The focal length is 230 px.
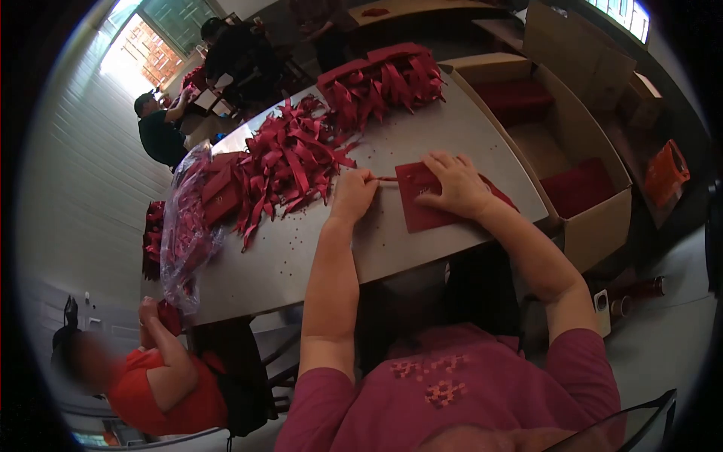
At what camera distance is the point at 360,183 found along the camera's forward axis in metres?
0.403

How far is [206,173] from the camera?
1.992 ft

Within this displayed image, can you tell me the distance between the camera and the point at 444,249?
423 millimetres

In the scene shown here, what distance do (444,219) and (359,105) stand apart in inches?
13.92

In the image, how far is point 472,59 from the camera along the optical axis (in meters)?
0.628

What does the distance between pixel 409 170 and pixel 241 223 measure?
1.411 ft

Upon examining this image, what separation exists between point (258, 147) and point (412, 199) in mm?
414

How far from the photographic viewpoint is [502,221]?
0.324 metres

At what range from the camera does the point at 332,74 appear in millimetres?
471

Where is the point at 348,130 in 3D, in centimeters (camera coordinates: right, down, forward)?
(-5.4, -27.0, 53.0)

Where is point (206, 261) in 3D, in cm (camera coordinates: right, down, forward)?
(-44.6, 5.9, 51.2)

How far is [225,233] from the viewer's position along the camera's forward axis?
53.3cm

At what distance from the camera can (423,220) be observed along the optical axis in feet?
1.366

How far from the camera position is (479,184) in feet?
1.169

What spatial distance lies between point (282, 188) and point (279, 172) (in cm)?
4.0

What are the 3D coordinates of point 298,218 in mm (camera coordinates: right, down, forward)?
(-160, -47, 495)
